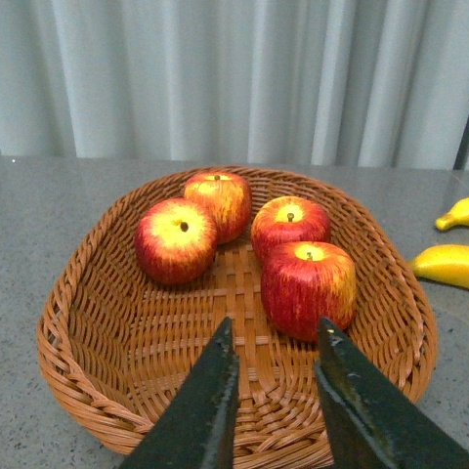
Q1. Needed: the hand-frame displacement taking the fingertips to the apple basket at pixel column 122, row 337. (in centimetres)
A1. left 8.8; down 13.2; forward 13.1

